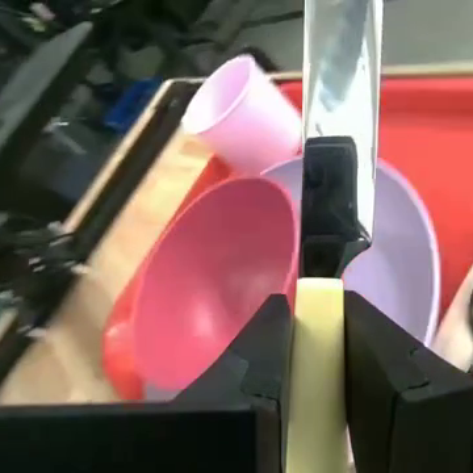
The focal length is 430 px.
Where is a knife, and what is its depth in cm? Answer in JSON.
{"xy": [343, 21], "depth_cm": 11.5}
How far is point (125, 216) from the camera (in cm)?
62.3
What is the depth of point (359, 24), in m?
0.12
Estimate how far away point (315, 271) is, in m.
0.10
